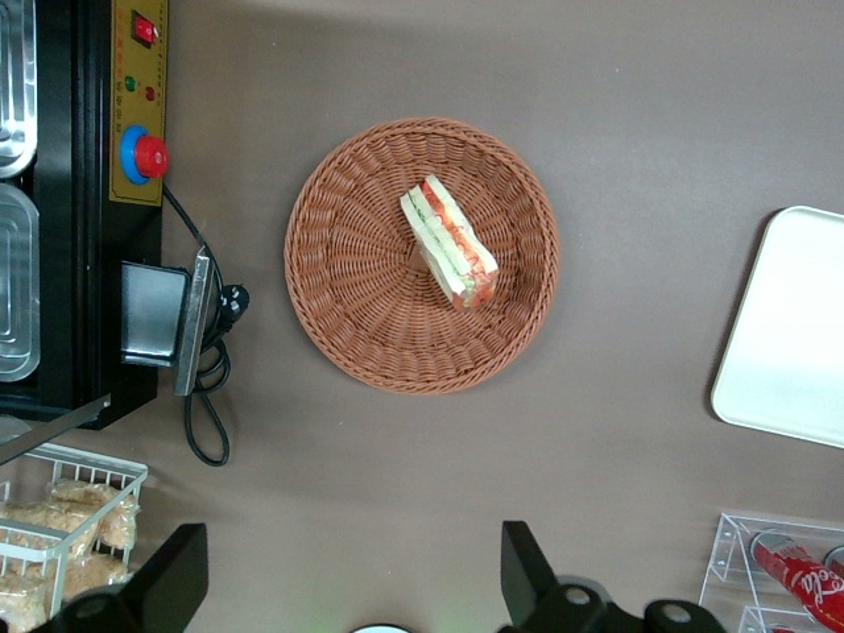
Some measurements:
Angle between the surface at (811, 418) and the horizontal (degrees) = 1
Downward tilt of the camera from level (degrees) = 82
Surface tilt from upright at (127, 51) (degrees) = 2
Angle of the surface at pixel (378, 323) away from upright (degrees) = 87
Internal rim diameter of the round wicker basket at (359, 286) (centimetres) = 27.2
